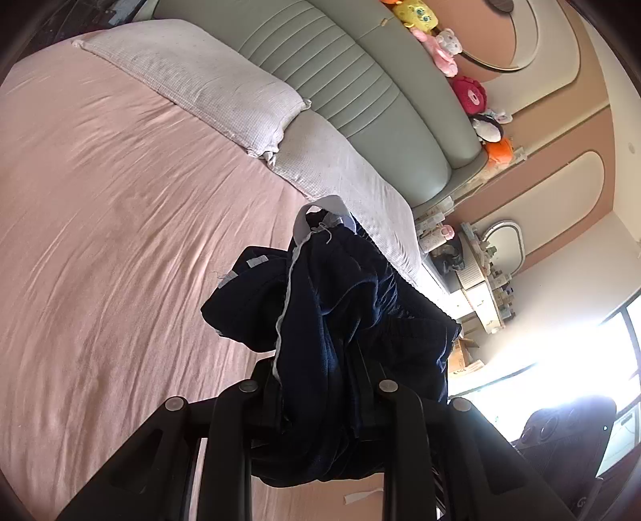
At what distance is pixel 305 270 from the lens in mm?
91

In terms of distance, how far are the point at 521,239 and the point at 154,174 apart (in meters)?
2.045

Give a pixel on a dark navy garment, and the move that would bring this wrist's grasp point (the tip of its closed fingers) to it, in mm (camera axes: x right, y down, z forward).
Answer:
[332,320], offset (6, -17, -32)

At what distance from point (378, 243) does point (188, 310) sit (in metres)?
0.581

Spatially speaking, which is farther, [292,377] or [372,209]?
[372,209]

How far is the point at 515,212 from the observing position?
1.222 meters

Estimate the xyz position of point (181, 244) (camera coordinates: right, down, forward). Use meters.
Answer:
(-0.173, -0.040, 0.281)

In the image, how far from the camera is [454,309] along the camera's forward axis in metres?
1.397

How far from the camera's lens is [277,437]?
0.066m

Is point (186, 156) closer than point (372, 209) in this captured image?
Yes

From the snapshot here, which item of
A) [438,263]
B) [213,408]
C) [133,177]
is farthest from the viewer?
[438,263]

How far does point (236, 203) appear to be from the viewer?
38.9 centimetres

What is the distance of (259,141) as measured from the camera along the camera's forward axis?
0.473 metres

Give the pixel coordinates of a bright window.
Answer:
(561, 360)

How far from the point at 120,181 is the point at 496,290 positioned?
2.175 metres

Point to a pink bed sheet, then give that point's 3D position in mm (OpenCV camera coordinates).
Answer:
(119, 200), at (-250, -95, 229)

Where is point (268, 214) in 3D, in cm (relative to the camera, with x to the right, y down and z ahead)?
(-9.2, -11.4, 44.7)

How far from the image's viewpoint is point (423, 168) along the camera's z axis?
2.957 ft

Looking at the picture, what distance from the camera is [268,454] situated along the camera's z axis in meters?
0.075

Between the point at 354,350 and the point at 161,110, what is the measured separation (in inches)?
21.07
